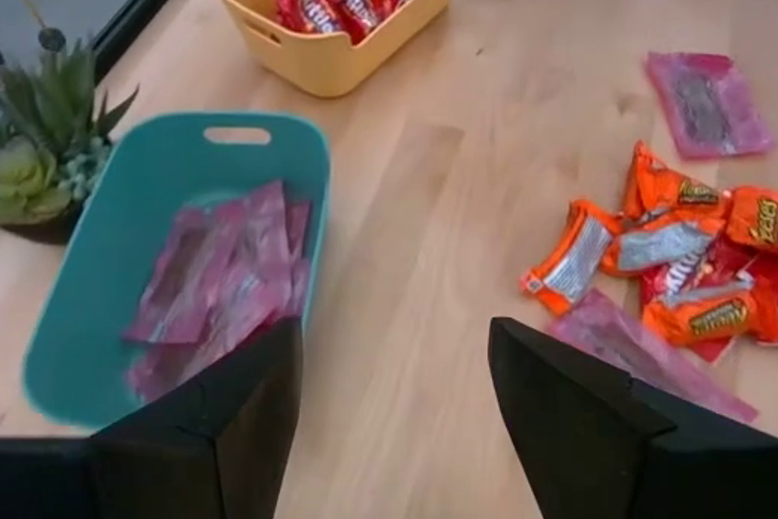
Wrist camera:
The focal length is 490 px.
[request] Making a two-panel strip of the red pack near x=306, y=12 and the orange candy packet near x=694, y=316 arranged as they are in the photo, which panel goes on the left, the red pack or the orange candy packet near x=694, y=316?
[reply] The red pack
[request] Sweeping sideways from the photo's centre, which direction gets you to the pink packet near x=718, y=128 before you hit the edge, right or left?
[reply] Right
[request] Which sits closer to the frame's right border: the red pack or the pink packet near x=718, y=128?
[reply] The pink packet
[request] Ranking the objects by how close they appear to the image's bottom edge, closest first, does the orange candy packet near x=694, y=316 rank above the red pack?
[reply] Yes
